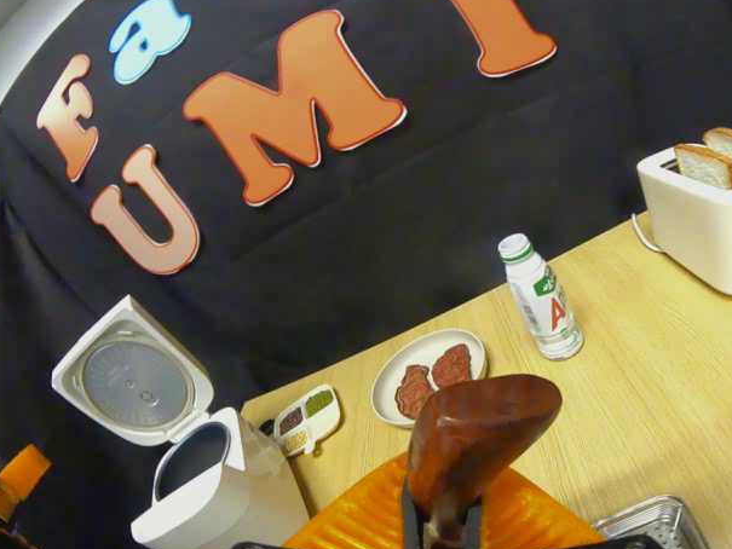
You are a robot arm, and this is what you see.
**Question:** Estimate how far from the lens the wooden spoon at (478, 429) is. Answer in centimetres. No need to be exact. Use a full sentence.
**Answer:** The range from the camera to the wooden spoon at (478, 429) is 7 centimetres.

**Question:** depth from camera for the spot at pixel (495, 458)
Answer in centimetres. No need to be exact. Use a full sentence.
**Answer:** The spot at pixel (495, 458) has a depth from the camera of 8 centimetres.

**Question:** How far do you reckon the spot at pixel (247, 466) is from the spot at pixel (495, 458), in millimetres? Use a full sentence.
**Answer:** Measured in 3D, the distance from the spot at pixel (247, 466) to the spot at pixel (495, 458) is 429 millimetres.

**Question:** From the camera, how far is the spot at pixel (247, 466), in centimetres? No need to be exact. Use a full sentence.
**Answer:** The spot at pixel (247, 466) appears at a camera distance of 40 centimetres.

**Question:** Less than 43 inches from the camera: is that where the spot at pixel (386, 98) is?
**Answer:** yes

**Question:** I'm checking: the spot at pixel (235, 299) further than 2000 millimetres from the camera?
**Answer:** no

